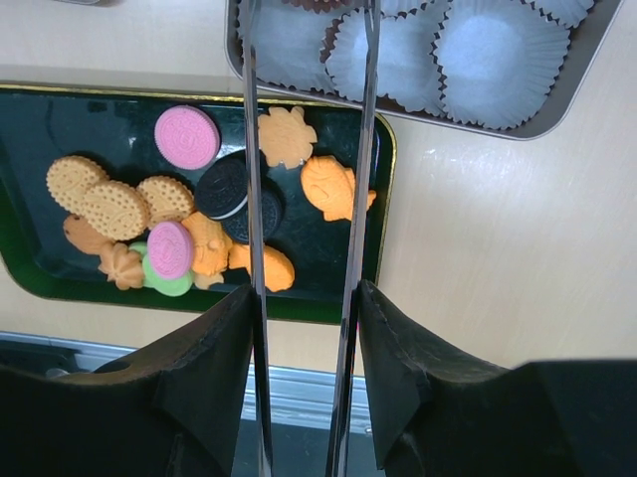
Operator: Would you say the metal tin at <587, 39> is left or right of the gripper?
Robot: right
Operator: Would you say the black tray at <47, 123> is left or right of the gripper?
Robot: left
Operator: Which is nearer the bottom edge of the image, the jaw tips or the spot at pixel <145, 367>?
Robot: the spot at pixel <145, 367>
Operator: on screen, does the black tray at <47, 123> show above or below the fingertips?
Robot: above
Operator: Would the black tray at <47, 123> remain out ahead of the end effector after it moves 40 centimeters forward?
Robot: no
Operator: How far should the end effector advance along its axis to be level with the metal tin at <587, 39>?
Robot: 128 millimeters
